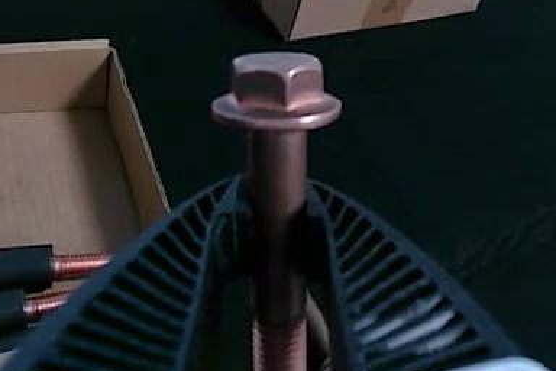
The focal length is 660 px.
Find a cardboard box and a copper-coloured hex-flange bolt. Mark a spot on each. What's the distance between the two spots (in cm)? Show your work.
Cardboard box: at (304, 6), depth ~ 41.2 cm
Copper-coloured hex-flange bolt: at (31, 267), depth ~ 25.6 cm
Difference across the image ~ 15.7 cm
Depth difference = 41.2 - 25.6 = 15.6 cm
Total distance = sqrt(difference across the image**2 + depth difference**2) = sqrt(15.7**2 + 15.6**2) = 22.1 cm
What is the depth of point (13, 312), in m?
0.244
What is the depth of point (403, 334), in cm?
8.4
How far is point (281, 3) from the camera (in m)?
0.424
